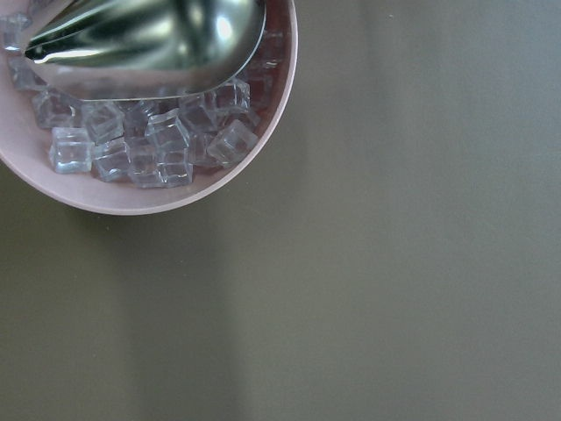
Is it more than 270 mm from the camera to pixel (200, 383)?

Yes

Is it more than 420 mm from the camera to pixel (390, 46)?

No

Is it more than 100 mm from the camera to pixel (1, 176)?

Yes

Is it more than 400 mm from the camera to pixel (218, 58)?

No

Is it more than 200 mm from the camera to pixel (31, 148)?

Yes

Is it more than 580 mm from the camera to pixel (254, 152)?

No

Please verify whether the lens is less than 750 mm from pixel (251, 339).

Yes

